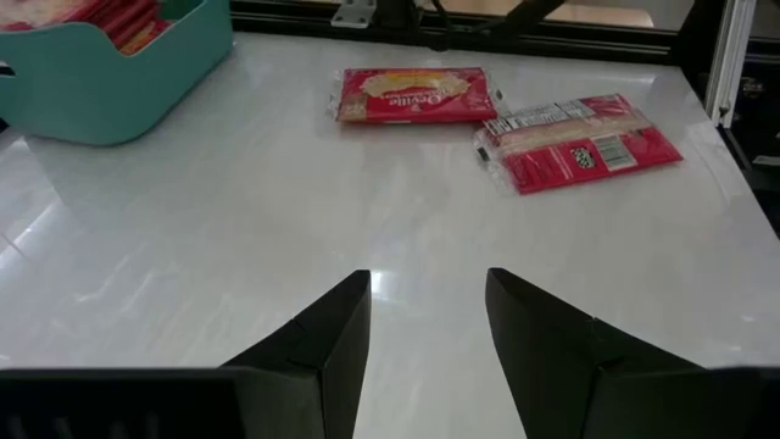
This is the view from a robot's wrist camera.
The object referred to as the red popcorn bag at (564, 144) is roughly 0.17 m long.
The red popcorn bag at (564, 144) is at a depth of 0.36 m.
